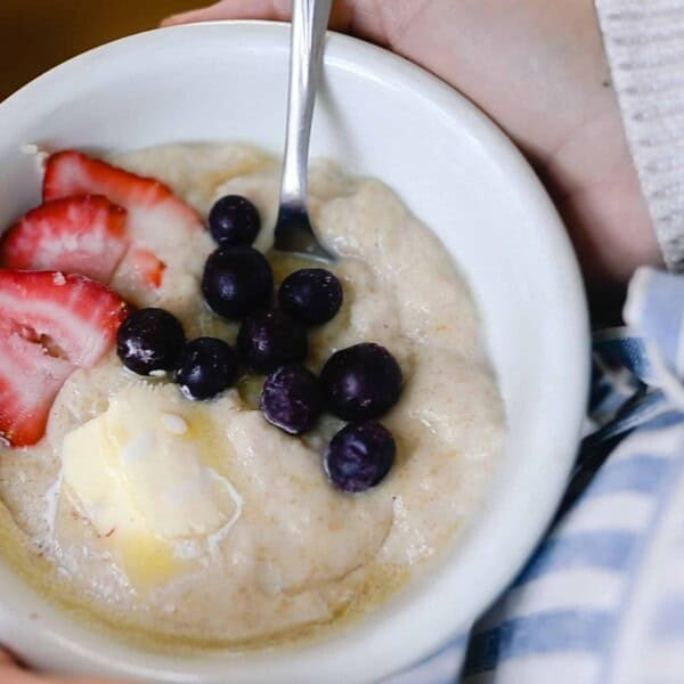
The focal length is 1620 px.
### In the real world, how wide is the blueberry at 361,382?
about 0.7 inches

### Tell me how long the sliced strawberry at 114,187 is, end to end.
about 1.4 inches

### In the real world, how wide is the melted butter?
about 1.6 inches

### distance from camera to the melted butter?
about 13.1 inches

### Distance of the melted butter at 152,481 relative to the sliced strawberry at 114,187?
about 3.0 inches

